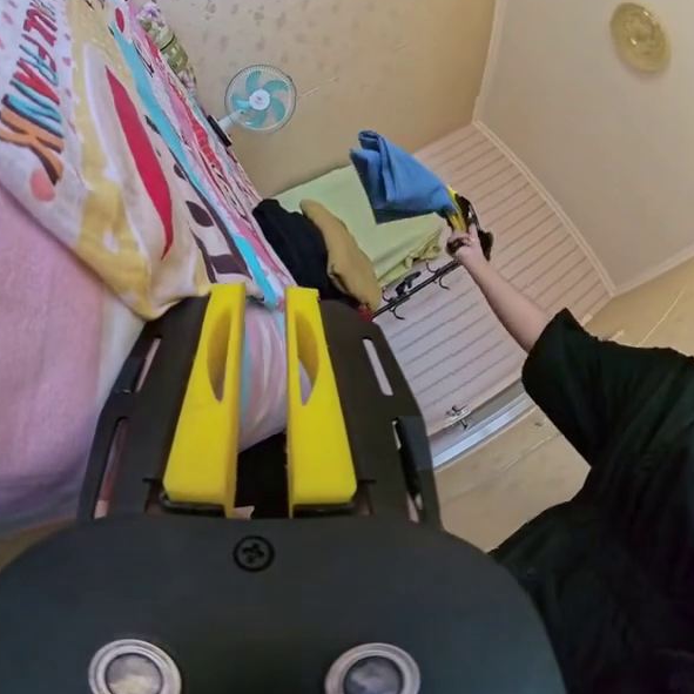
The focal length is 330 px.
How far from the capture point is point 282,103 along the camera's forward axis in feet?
4.819

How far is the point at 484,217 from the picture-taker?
2734 millimetres

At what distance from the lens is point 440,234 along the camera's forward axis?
2.612 metres

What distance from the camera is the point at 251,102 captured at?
1.406 meters
